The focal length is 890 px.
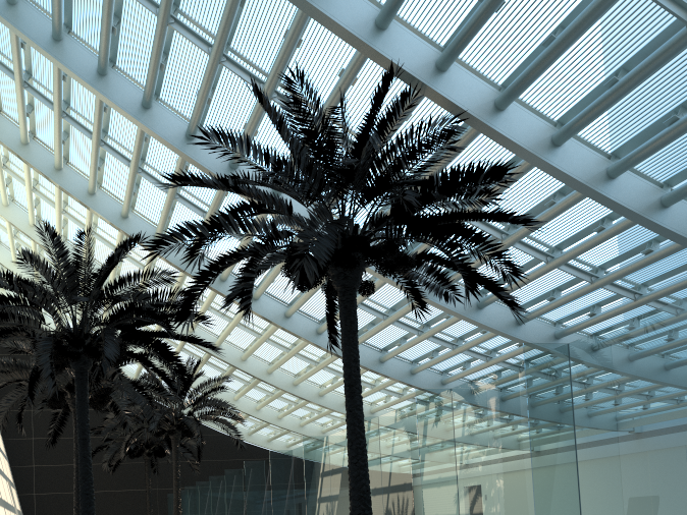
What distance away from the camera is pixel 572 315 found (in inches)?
742

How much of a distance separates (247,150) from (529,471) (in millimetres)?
5171

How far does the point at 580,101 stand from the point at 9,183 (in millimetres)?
19831

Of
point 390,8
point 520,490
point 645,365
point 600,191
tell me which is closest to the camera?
point 645,365

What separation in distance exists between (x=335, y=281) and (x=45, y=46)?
8.77m

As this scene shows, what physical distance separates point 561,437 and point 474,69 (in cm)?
617

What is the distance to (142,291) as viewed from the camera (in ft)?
50.5

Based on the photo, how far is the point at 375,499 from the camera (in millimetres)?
13635

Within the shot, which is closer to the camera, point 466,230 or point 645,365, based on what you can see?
point 645,365

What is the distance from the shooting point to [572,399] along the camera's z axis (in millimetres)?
8733

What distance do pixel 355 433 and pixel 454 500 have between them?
1558 millimetres

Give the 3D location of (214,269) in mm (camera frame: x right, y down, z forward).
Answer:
(-1757, 176, 12430)

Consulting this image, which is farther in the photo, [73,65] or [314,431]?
[314,431]

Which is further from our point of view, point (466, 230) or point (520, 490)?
point (466, 230)

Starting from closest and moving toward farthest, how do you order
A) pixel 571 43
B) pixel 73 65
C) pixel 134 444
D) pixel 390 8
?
1. pixel 571 43
2. pixel 390 8
3. pixel 73 65
4. pixel 134 444

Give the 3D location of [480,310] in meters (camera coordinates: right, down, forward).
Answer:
(2.88, 1.11, 18.84)

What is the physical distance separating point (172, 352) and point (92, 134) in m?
6.58

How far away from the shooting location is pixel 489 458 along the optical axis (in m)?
10.3

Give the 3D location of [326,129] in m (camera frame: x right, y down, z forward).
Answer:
(-0.20, -1.48, 11.24)

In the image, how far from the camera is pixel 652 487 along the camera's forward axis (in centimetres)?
740

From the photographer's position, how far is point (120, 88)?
58.6 ft

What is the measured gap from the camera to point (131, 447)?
34583 millimetres

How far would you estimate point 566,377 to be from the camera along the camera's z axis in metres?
8.79
